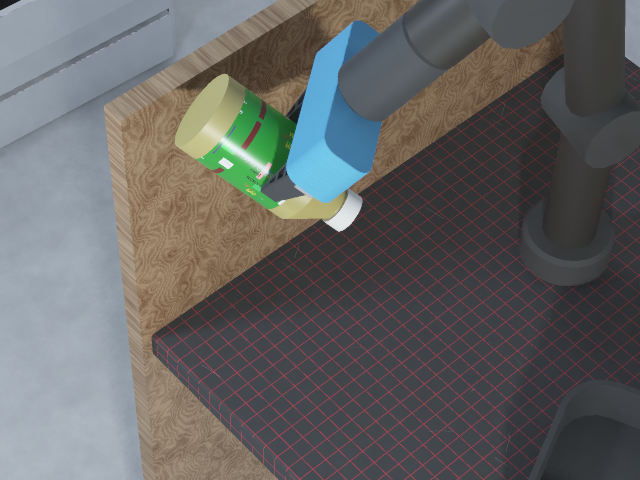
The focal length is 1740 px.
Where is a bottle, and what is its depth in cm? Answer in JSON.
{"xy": [252, 149], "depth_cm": 119.8}
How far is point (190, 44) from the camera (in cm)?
284.7
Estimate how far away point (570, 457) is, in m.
1.41
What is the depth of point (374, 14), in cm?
139.9
